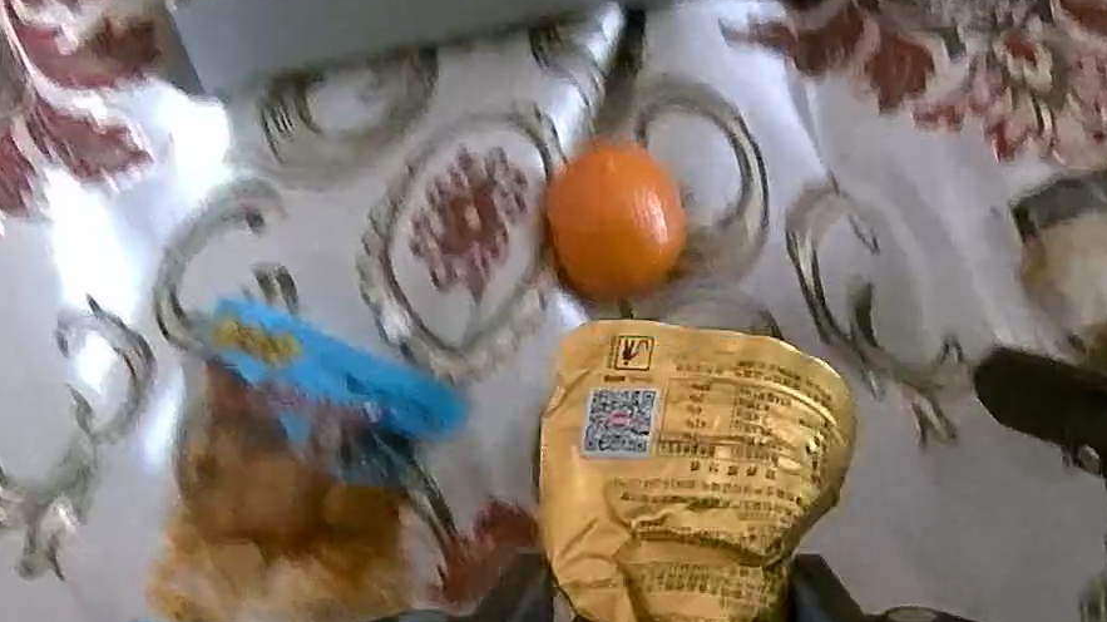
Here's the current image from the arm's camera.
Prompt: If you crop this photo from the bottom edge upward, is the orange at (613, 211) the last of the two to be cut away, compared with the gold packet at (691, 454)?
Response: Yes

Prompt: Using top-left origin pixel coordinates, which of the orange at (613, 211) or the gold packet at (691, 454) has the minimum vertical coordinate?
Response: The orange

